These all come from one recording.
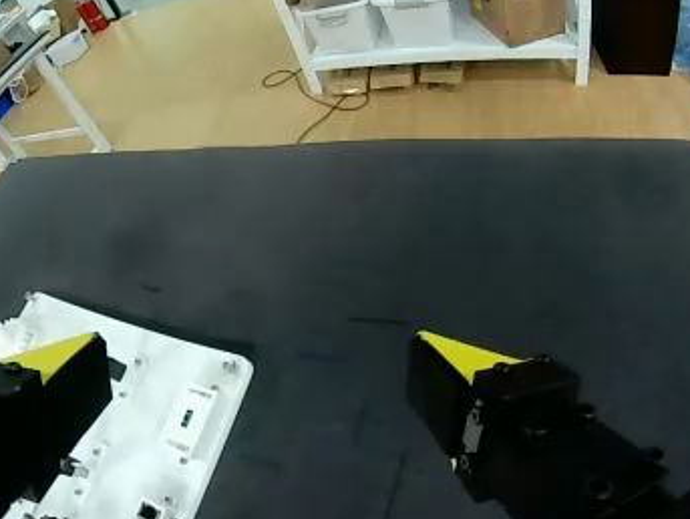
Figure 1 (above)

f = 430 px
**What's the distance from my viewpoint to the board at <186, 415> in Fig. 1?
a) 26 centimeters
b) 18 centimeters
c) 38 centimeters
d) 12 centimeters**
a

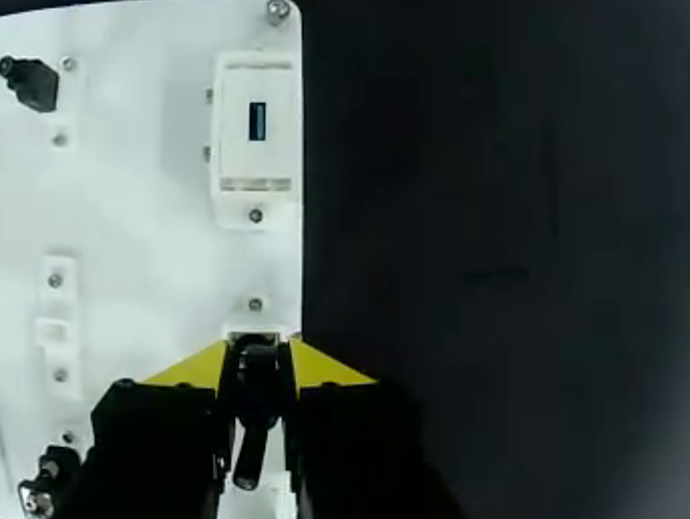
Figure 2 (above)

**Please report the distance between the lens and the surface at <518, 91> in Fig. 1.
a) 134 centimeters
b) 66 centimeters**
a

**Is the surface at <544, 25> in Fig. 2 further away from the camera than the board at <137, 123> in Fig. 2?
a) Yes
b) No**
a

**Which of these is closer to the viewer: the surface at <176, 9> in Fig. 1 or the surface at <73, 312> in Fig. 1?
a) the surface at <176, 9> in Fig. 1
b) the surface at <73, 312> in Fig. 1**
b

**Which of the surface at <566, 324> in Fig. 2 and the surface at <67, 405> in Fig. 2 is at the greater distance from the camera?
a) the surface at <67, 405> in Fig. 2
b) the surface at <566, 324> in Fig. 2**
b

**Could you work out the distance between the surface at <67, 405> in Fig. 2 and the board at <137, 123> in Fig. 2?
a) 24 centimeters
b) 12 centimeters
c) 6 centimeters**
b

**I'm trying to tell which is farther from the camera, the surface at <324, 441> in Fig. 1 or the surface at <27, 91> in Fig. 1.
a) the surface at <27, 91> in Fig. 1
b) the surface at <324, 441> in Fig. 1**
a

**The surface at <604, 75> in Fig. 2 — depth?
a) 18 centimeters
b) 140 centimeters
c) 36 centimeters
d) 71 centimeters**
a

